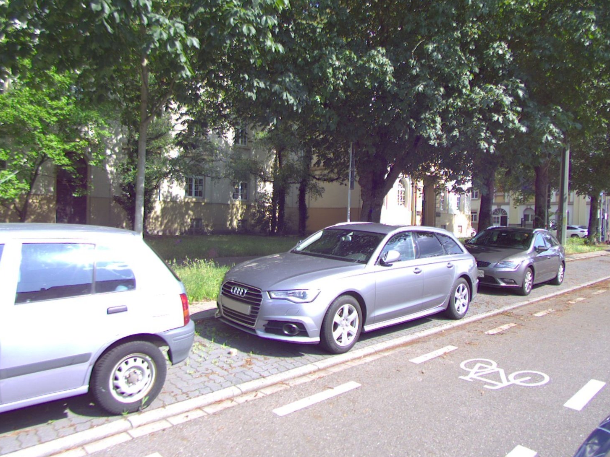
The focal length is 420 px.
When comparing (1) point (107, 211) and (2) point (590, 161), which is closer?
(1) point (107, 211)

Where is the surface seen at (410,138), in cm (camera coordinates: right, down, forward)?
(257, -214, 1040)

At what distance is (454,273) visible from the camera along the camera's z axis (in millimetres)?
6588

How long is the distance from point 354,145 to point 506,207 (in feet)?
171

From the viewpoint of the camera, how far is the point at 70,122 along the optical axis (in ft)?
61.3

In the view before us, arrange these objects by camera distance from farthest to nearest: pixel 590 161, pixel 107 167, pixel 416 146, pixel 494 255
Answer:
1. pixel 590 161
2. pixel 107 167
3. pixel 416 146
4. pixel 494 255

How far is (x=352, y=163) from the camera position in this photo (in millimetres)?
10369

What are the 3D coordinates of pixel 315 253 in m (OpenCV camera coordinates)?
(0.17, 0.38, 6.85)

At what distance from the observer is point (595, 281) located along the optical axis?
1230cm

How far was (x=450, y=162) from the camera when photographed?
9417mm

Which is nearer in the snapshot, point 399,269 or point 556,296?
point 399,269

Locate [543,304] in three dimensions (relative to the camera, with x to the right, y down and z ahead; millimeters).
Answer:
(4652, 1431, 8556)

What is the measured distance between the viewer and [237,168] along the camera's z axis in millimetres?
26171

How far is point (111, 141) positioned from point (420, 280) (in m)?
23.5

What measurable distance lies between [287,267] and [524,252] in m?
6.73

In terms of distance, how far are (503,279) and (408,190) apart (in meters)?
27.2

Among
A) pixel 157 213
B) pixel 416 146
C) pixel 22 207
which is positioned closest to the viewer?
pixel 416 146

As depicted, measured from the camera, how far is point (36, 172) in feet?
59.2

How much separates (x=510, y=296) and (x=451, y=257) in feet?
11.0

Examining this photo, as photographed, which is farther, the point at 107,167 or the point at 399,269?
the point at 107,167

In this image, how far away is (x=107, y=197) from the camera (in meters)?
24.3

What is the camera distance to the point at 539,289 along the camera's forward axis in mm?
10398

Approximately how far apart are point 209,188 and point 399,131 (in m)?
21.7
